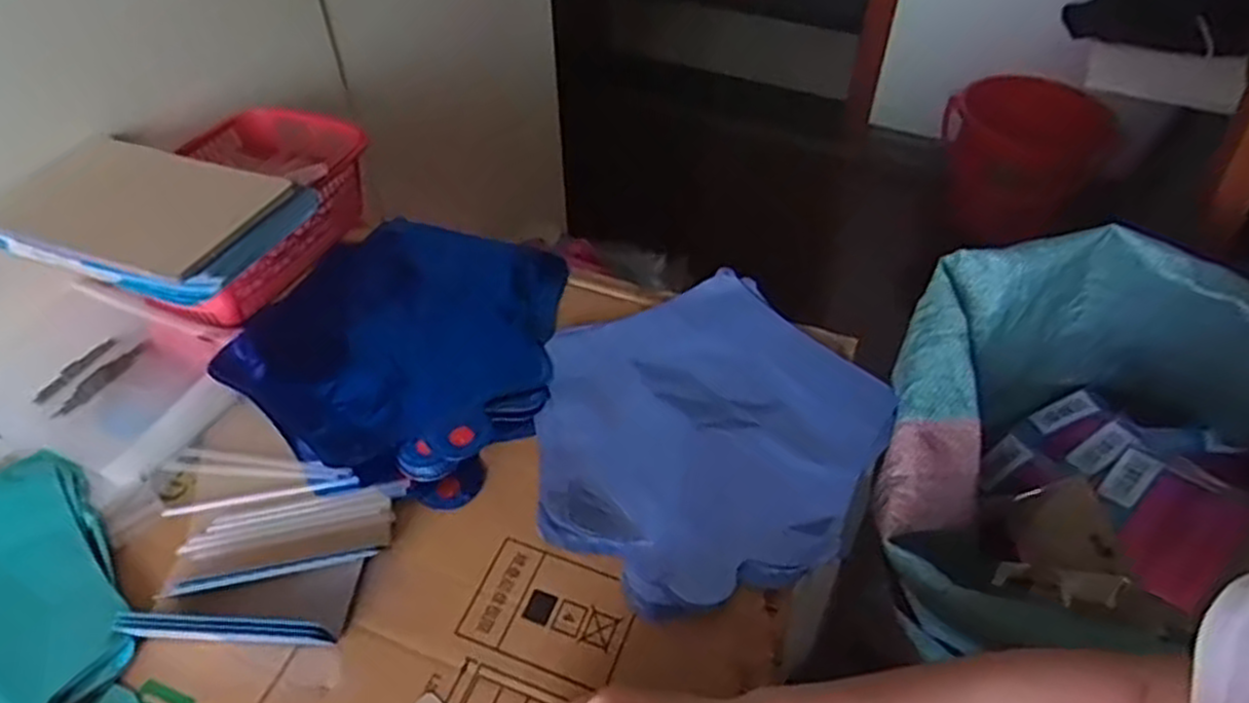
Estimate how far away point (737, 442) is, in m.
0.53
